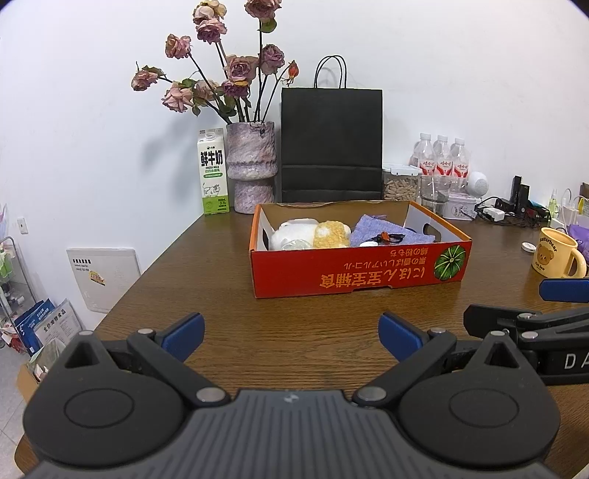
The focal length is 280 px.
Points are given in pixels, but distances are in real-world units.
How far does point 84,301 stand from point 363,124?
4.647 feet

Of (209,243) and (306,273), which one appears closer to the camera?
(306,273)

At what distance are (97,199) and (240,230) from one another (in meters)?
0.682

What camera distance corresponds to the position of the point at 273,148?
0.691 m

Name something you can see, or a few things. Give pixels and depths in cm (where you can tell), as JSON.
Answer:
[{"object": "red cardboard box", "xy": [353, 275], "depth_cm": 36.0}, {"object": "black paper bag", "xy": [331, 144], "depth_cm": 64.7}, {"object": "snack container", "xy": [401, 182], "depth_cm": 67.3}, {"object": "milk carton", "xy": [213, 172], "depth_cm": 70.3}, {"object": "glass", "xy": [436, 192]}, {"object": "purple knitted cloth", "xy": [381, 227], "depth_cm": 47.9}]

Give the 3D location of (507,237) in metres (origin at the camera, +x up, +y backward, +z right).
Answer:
(0.023, -0.548, 0.551)

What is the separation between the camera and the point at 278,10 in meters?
0.584

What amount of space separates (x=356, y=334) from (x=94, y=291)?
1228 mm

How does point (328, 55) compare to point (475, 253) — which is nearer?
point (475, 253)

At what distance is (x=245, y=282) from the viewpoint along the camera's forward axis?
0.414 metres

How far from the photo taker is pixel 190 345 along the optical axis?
12.3 centimetres

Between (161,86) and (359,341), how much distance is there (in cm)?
88.1

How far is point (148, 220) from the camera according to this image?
0.876m

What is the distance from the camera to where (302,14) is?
0.588 metres

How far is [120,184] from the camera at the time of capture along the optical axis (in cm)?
82.5

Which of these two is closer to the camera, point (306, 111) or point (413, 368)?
point (413, 368)

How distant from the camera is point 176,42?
458 millimetres

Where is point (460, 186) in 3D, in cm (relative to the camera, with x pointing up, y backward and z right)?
(18.5, -71.5, 51.3)
